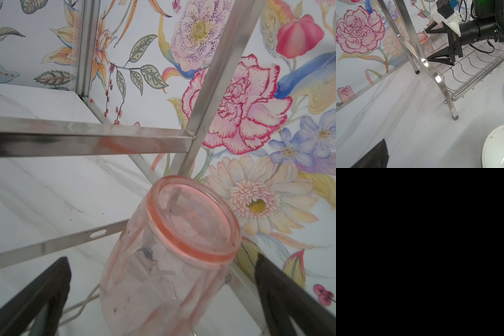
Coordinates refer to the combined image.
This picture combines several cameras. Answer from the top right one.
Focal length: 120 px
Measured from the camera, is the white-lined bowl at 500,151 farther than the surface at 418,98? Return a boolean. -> False
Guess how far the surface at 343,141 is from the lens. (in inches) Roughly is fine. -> 17 in.
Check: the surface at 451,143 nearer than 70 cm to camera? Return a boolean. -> True
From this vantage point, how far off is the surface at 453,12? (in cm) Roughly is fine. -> 26 cm.
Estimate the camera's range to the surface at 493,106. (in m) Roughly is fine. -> 0.30 m.
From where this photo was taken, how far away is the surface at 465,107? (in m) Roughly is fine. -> 0.33 m.
